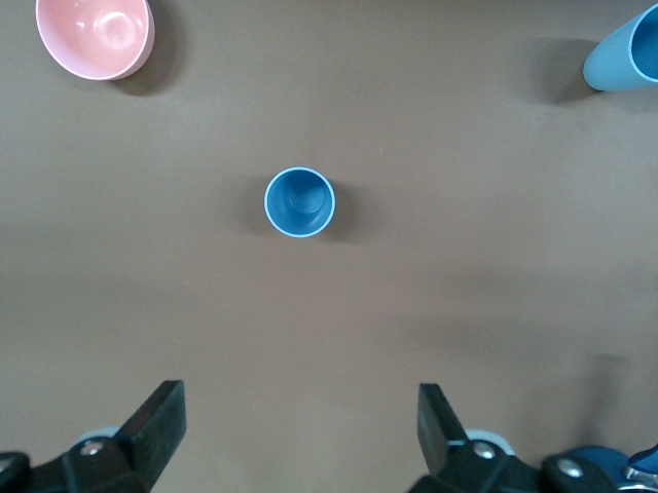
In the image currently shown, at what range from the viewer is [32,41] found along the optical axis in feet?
1.724

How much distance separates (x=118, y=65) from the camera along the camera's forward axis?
50.9cm

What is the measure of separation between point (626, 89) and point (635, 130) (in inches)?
2.94

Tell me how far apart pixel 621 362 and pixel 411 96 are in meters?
0.487

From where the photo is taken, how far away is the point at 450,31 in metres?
0.498

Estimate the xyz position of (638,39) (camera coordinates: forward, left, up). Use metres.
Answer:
(0.467, -0.363, 0.247)

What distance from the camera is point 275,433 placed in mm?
626

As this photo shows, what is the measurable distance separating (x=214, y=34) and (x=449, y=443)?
55.3cm

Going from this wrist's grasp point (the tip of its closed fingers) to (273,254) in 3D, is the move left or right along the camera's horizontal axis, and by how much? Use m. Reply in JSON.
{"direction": "left", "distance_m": 0.071}

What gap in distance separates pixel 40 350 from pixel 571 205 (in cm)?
81.4

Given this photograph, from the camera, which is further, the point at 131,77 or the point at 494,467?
the point at 131,77

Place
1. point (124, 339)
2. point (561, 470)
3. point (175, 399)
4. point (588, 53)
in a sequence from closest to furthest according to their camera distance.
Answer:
point (561, 470) < point (175, 399) < point (588, 53) < point (124, 339)

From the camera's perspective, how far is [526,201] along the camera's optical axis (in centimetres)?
53.5

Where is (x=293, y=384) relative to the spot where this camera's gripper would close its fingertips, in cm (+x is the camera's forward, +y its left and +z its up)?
(44.3, 4.8, -14.9)

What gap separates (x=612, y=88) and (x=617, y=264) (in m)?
0.233

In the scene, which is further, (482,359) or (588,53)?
(482,359)

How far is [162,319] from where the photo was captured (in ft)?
1.958

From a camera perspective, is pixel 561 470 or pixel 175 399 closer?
pixel 561 470

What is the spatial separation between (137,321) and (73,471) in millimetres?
557

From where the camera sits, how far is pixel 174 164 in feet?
1.802

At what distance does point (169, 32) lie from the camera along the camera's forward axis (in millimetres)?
515

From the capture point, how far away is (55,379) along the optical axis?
0.627 meters

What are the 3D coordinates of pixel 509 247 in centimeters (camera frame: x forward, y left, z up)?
(54.9, -24.6, 0.2)

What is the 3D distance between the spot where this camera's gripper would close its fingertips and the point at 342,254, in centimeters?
40.3

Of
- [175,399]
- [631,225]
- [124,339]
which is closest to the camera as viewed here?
[175,399]

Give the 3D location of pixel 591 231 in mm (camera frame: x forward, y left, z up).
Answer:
(538, -355, 23)

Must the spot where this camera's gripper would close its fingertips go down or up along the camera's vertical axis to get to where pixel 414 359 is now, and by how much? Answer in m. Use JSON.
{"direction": "down", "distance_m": 0.106}
